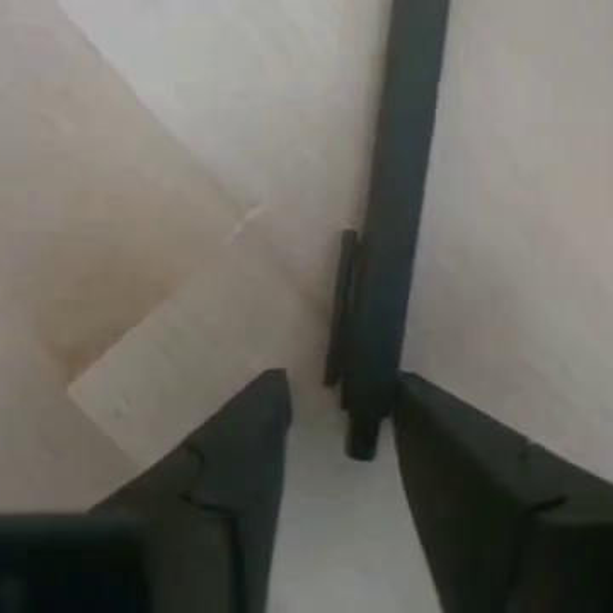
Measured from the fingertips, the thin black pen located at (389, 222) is 36 mm away.
